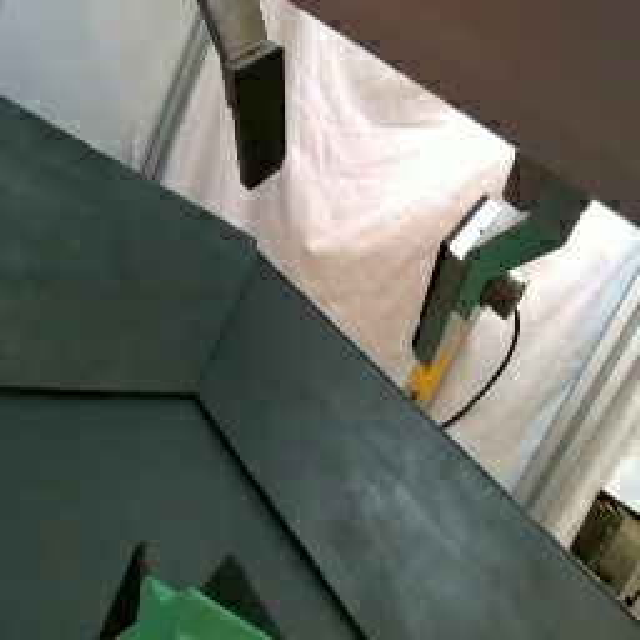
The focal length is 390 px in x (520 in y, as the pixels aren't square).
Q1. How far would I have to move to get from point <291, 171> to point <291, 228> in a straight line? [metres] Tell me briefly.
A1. About 0.091m apart.

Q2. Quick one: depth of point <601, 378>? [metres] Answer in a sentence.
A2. It's about 0.468m away.

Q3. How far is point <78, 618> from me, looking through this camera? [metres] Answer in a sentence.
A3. Point <78, 618> sits about 0.248m away.

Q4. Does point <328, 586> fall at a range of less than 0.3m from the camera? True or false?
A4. false

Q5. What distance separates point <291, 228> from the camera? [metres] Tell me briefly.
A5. Approximately 0.728m.

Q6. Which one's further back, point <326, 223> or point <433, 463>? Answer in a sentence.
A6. That's point <326, 223>.

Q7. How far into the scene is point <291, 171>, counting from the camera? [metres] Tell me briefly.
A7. 0.752m from the camera.

